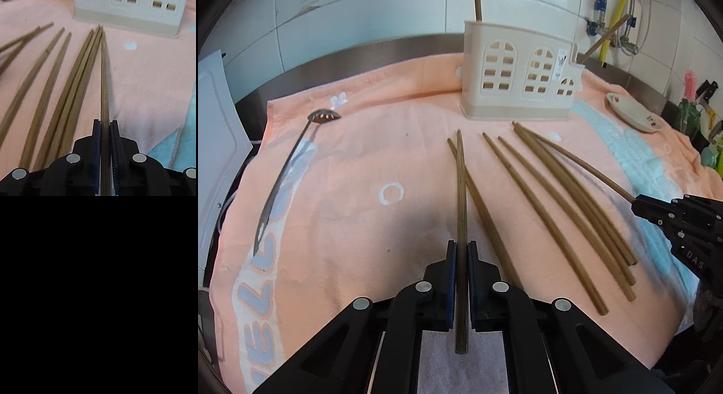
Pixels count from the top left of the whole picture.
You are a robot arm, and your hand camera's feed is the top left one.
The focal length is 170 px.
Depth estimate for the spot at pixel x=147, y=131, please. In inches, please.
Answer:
6.1 inches.
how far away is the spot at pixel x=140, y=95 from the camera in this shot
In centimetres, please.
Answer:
18.1 centimetres.
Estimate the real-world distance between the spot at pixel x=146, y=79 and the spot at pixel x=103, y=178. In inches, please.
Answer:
5.0 inches.
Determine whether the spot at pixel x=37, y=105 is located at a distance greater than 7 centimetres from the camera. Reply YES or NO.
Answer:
YES.
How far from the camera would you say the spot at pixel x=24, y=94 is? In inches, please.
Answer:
7.0 inches.
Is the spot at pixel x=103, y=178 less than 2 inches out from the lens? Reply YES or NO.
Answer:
NO.
